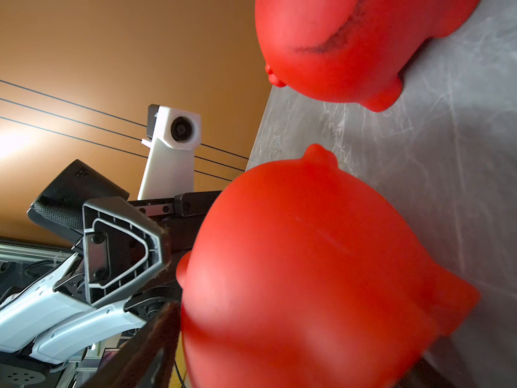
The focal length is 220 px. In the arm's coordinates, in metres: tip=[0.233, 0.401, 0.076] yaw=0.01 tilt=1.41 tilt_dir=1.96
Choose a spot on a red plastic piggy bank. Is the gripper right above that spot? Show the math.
Red plastic piggy bank: at (275, 309)
Going straight down, the gripper lands at: (269, 313)
Error right in the picture ≈ 0.031 m
Error up in the picture ≈ -0.005 m
Picture right, in the arm's axes = (cos(yaw), sin(yaw)) = (cos(0.01), sin(0.01)) = (1.000, 0.010)
Picture up, in the arm's axes = (-sin(yaw), cos(yaw)) = (-0.010, 1.000)
Move = error right · picture right + error up · picture up = 0.031 · (1.000, 0.010) + (-0.005) · (-0.010, 1.000) = (0.031, -0.005) m
Target = tip + move = (0.233, 0.401) + (0.031, -0.005) = (0.264, 0.396) m
Distance to move = √(0.031² + (-0.005)²) = 0.031 m
Lined up (within 0.02 m)? 0.031 ≥ 0.02, so no
